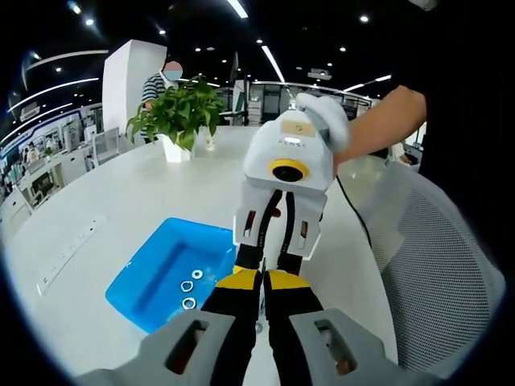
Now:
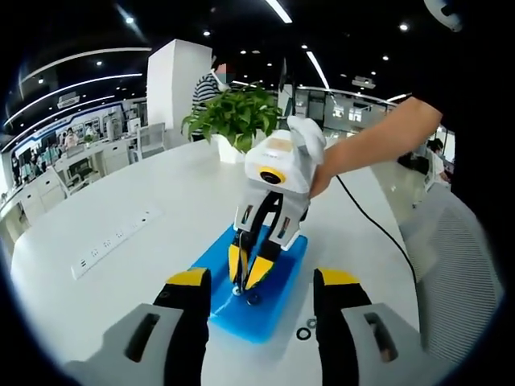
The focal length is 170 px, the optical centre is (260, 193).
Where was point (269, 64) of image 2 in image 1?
[224, 61]
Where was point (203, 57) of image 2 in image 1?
[158, 57]
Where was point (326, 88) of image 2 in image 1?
[281, 82]
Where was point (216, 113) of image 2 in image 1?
[159, 112]
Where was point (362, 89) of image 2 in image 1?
[318, 81]
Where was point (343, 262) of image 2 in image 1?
hidden
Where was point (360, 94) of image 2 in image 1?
[317, 86]
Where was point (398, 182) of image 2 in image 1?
[358, 168]
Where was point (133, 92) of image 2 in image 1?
[90, 98]
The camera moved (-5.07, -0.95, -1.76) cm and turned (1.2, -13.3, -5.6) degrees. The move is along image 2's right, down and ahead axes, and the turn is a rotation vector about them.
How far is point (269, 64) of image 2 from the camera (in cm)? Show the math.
Match in image 1: (224, 61)
Lens distortion: too large to triangulate
Depth ≈ 398.0 cm
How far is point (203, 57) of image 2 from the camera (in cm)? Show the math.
Match in image 1: (158, 57)
Lens distortion: too large to triangulate
Depth ≈ 256.1 cm
